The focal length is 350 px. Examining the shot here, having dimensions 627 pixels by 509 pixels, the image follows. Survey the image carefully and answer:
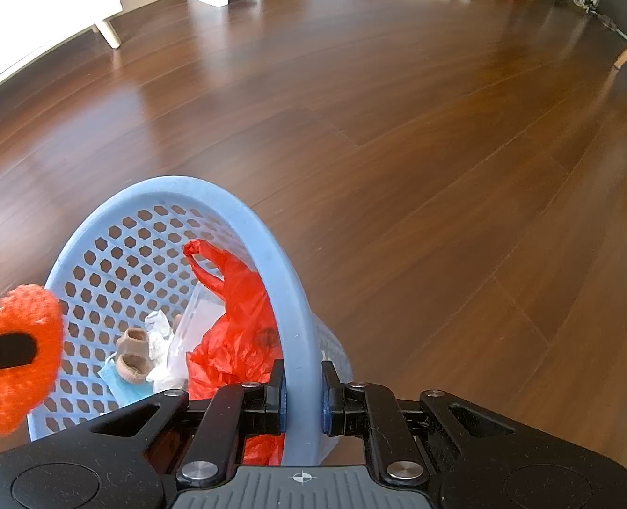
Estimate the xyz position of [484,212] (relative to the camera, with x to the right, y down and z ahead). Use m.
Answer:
(0.284, -0.073, 0.528)

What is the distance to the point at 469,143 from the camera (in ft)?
1.991

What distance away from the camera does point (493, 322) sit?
1.443ft

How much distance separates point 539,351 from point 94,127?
865 mm

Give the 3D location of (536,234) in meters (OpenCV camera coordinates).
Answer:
(0.395, -0.042, 0.524)

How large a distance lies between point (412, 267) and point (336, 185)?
166 millimetres

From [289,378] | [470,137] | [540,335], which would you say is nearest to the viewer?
[289,378]

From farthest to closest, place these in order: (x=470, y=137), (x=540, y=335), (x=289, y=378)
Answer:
(x=470, y=137) > (x=540, y=335) > (x=289, y=378)

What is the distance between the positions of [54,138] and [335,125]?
0.561 metres

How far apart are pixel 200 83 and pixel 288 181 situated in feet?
1.073

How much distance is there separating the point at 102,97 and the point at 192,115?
0.822 ft

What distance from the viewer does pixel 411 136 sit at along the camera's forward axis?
1.949ft

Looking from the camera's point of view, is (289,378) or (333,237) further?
(333,237)

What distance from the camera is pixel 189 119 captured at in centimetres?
56.8

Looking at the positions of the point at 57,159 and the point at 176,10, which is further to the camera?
the point at 176,10

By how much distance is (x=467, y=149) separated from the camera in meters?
0.597

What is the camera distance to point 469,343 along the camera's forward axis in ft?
1.387

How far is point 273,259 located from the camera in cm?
11.8

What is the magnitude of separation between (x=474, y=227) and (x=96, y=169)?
0.634 meters

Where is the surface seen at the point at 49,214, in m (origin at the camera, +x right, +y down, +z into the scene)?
(-0.431, -0.074, 0.448)

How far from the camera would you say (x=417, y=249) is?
1.582 ft

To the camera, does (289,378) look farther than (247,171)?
No

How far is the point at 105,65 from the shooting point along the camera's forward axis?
66.3 centimetres
